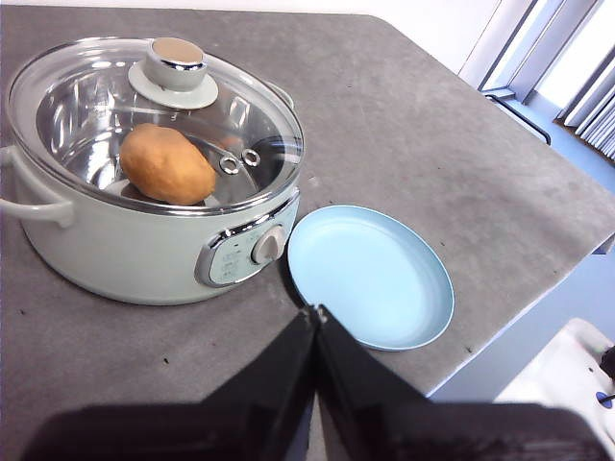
Prompt: Sideways adjustment for the orange-brown potato?
Response: 13.5 centimeters to the left.

Prompt: Report the horizontal and vertical correction that brings the gripper in line with the lid seen at (75, 105).
Response: 21.2 centimeters to the left, 4.0 centimeters up.

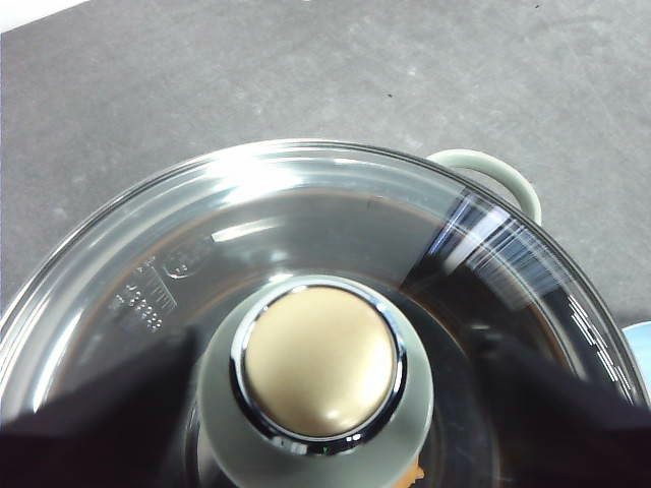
Prompt: Sideways adjustment for the lid seen at (242, 219)?
Response: 4.4 centimeters to the left.

